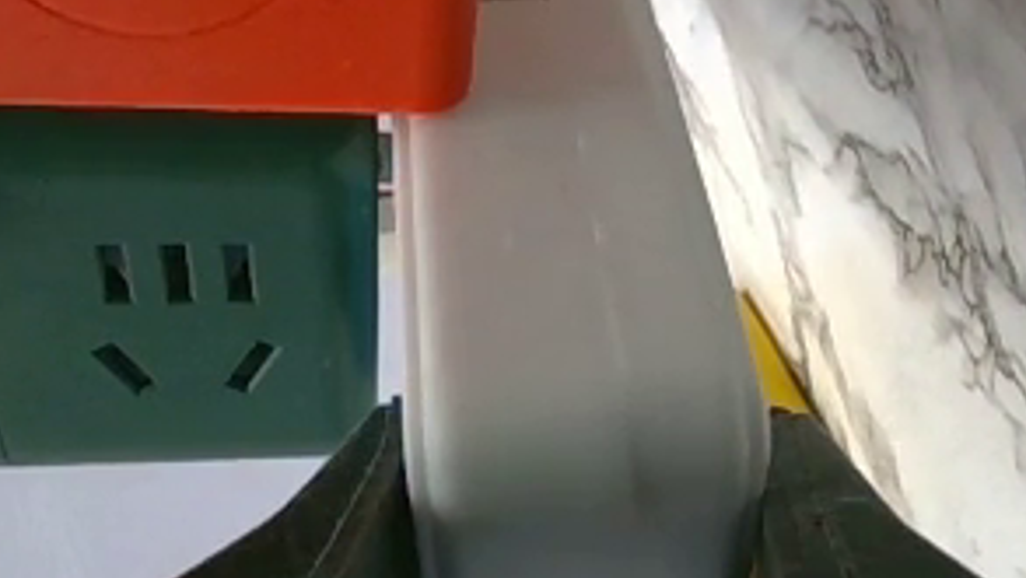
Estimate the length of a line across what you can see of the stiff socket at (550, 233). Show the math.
Actual span ≈ 2.9 cm
Endpoints: (400, 253), (713, 213)
Apparent span = √((713 − 400)² + (253 − 213)²) = 316 px
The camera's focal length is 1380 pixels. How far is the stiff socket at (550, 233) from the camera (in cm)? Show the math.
Depth = focal length × actual span / apparent span = 1380 × 2.9 / 316 = 12.7 cm
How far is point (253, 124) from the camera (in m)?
0.142
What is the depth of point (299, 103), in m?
0.130
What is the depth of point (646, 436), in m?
0.111
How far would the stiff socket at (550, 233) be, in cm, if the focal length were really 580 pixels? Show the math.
Depth = focal length × actual span / apparent span = 580 × 2.9 / 316 = 5.3 cm
